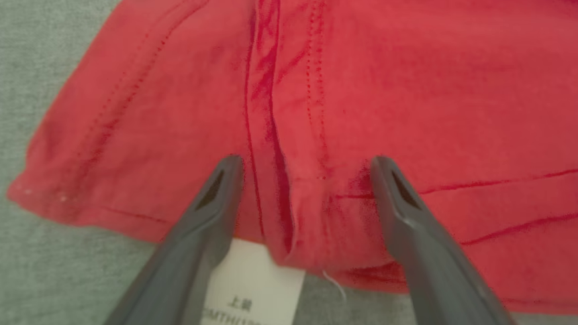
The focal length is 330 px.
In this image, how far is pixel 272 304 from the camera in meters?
0.094

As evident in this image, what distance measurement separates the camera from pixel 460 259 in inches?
2.73

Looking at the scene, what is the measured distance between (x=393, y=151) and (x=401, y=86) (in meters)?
0.027

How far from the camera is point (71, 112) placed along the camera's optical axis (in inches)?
3.79

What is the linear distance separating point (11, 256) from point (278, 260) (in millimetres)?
77

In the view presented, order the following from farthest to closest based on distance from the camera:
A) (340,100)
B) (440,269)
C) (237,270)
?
(340,100) > (237,270) > (440,269)

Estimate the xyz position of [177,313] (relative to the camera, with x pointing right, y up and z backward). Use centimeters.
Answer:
(-2.1, -2.9, -6.3)

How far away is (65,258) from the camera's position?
0.308 feet

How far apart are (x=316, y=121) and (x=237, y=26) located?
4.7 cm

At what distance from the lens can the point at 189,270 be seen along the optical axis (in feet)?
0.228

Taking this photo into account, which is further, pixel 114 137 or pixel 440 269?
pixel 114 137

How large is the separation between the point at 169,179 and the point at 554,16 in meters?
0.183

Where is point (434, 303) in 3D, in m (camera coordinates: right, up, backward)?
(0.030, -0.029, -0.066)

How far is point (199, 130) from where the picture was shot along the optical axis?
10.9 centimetres

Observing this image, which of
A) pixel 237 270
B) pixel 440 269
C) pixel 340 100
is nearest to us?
pixel 440 269

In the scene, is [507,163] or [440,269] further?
[507,163]

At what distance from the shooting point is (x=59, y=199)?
0.091 metres

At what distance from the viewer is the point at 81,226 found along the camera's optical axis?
9.5 cm

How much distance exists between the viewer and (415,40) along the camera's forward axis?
0.413ft

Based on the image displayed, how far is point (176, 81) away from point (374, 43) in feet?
0.246

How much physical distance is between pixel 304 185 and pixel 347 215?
17 mm

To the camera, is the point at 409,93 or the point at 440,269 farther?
the point at 409,93

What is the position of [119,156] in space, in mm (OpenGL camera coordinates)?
(-51, 2, -100)
